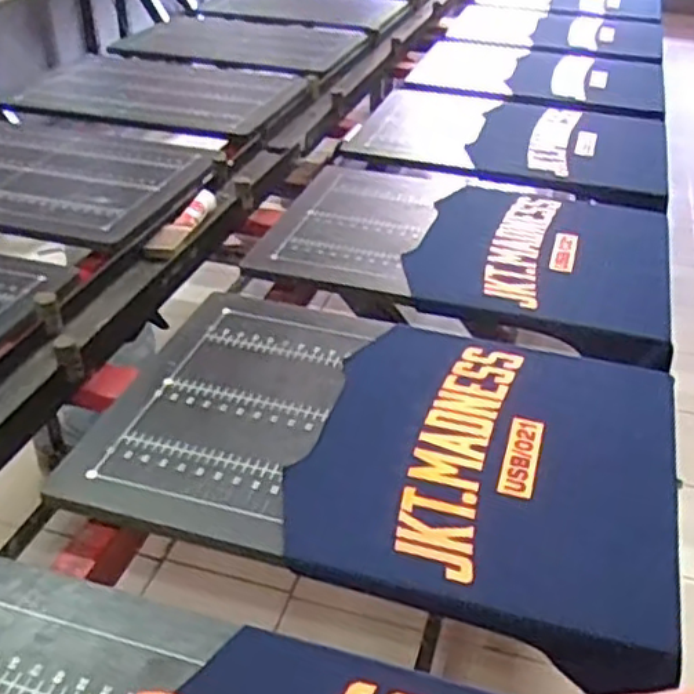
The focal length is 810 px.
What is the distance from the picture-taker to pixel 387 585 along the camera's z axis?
0.729m

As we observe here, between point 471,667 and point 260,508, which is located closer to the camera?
point 471,667

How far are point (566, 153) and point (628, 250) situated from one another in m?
0.407

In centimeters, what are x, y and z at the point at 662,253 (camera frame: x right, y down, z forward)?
(50.7, -15.1, 129.2)

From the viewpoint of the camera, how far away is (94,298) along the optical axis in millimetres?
1182

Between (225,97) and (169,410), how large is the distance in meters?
1.187

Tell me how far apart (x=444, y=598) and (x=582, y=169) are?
3.763ft

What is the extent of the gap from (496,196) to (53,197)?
30.83 inches

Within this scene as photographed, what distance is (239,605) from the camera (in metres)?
0.750

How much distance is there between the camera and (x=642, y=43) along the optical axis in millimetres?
2547

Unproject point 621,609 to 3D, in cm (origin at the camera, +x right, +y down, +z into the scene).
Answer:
(23.7, 22.6, 69.8)

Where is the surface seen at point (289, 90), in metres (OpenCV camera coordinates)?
(-0.136, -0.602, 1.902)

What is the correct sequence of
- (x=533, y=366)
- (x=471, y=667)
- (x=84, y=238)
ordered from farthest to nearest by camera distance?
(x=84, y=238), (x=533, y=366), (x=471, y=667)

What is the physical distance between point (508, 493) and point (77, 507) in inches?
16.91

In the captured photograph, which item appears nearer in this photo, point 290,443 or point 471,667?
point 471,667

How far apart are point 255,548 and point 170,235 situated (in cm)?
61.7

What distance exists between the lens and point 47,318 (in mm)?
1005

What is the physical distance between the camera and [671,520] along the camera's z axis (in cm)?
79.2

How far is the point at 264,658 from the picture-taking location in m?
0.656

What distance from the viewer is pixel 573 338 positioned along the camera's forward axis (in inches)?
43.14

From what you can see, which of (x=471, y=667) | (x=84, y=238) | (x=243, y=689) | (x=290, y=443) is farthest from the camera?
(x=84, y=238)

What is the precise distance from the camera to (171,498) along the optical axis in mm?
801

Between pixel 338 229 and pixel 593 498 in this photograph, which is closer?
pixel 593 498
